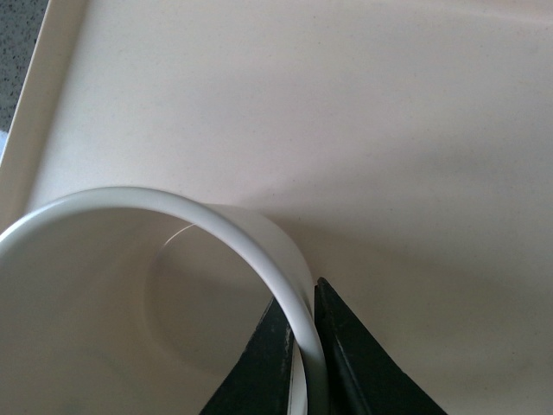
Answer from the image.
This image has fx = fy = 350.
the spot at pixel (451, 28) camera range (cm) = 16
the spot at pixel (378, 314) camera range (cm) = 15
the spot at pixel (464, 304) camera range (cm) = 15
